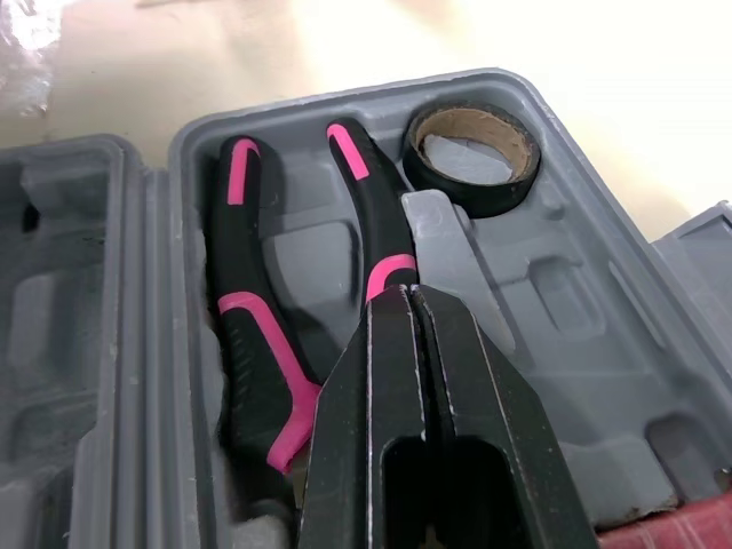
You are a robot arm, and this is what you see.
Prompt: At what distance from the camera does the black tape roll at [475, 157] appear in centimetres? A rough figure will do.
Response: 14

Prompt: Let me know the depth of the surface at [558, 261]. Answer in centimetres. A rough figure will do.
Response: 12

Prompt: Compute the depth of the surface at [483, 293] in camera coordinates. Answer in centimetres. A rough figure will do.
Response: 10

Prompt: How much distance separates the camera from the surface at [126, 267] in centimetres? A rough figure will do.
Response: 10

